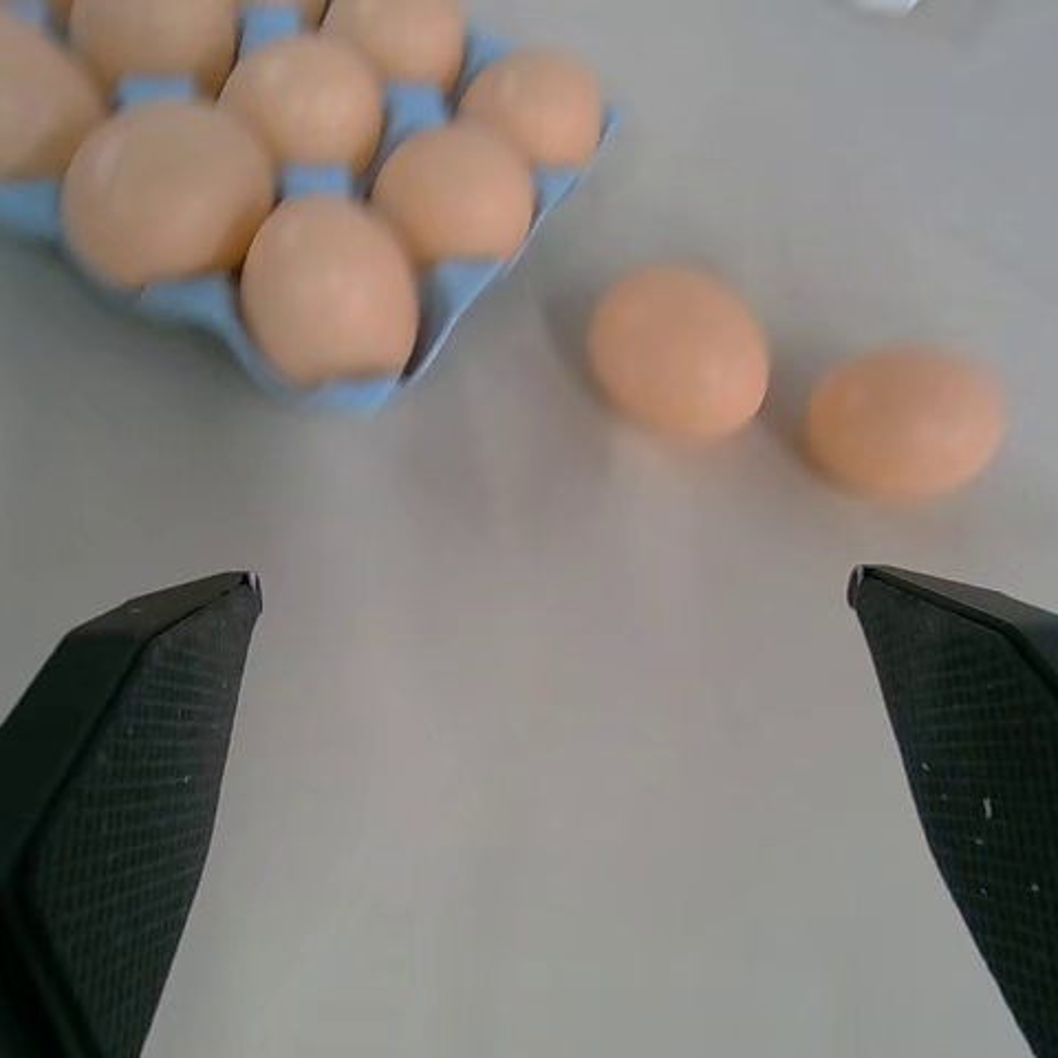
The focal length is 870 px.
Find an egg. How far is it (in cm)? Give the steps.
Pixel: (904, 419)
Opposite edges: (807, 424), (1003, 424)
Apparent span = 1003 - 807 = 196 px
Real span: about 4.3 cm
Depth = focal length * real span / apparent span = 870 * 4.3 / 196 = 19.1 cm
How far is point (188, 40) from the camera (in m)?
0.209
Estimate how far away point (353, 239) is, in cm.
17.9
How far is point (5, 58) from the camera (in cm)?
18.3
